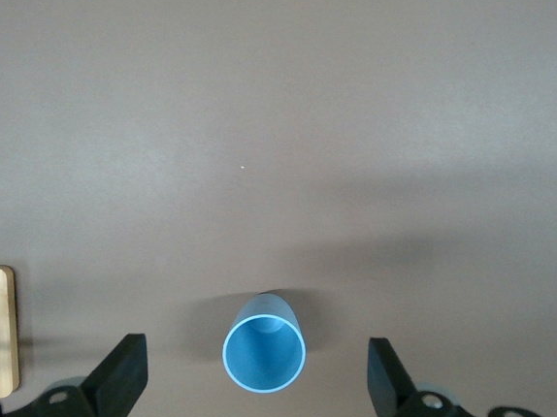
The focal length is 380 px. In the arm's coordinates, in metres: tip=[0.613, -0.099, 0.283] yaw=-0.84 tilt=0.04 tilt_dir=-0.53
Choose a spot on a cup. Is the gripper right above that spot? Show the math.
Cup: at (264, 351)
Spot straight below the gripper: (263, 249)
Offset right in the picture ≈ -0.002 m
Offset up in the picture ≈ -0.113 m
Picture right, in the arm's axes = (cos(yaw), sin(yaw)) = (cos(-0.84), sin(-0.84)) = (0.667, -0.745)
Picture up, in the arm's axes = (-sin(yaw), cos(yaw)) = (0.745, 0.667)
Move = offset right × picture right + offset up × picture up = -0.002 × (0.667, -0.745) + (-0.113) × (0.745, 0.667) = (-0.086, -0.074) m
Target = tip + move = (0.613, -0.099) + (-0.086, -0.074) = (0.527, -0.173) m
Distance to move = √((-0.086)² + (-0.074)²) = 0.113 m
Lined up (within 0.02 m)? 0.113 ≥ 0.02, so no
